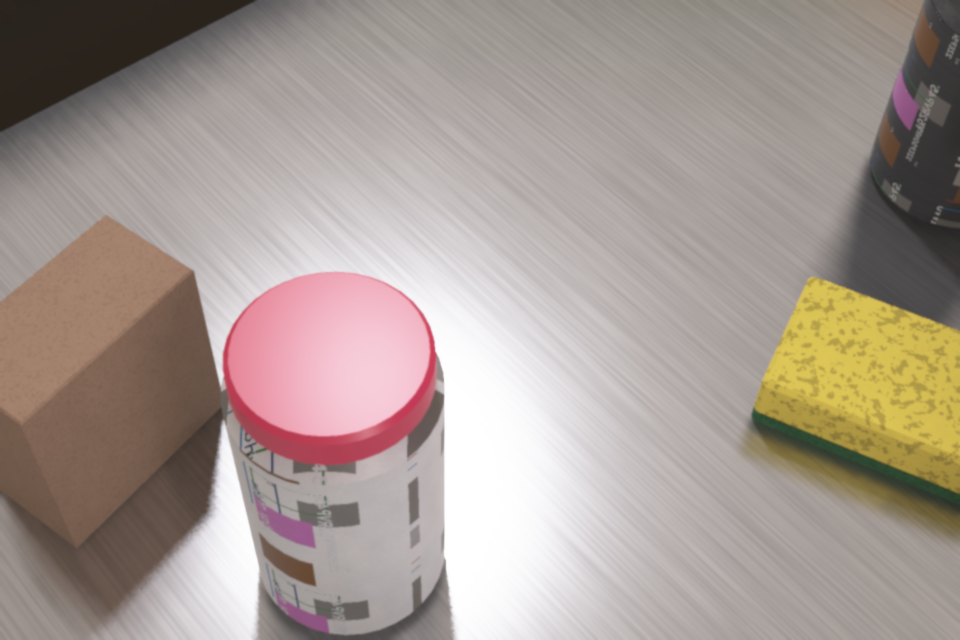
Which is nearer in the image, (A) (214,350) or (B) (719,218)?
(A) (214,350)

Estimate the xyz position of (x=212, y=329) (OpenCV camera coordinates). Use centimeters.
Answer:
(-11.5, 0.4, 59.1)

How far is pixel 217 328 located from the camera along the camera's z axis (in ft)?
1.941

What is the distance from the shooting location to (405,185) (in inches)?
25.35

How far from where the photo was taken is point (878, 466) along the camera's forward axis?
0.552m

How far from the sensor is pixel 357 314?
430 millimetres

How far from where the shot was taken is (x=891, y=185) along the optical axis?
634 millimetres

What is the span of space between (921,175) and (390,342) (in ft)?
0.997

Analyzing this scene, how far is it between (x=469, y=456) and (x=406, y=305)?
0.454 feet

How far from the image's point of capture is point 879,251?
2.053ft

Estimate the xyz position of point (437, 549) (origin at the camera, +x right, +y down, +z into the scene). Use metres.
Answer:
(-0.015, 0.083, 0.496)

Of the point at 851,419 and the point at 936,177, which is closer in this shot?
the point at 851,419

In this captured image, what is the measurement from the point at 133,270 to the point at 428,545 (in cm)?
14.5

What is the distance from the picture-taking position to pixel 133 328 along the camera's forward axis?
484mm

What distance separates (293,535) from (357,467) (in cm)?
4.6

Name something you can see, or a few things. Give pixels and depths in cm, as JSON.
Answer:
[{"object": "box", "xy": [99, 377], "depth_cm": 48.1}]

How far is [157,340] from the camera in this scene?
1.643 feet
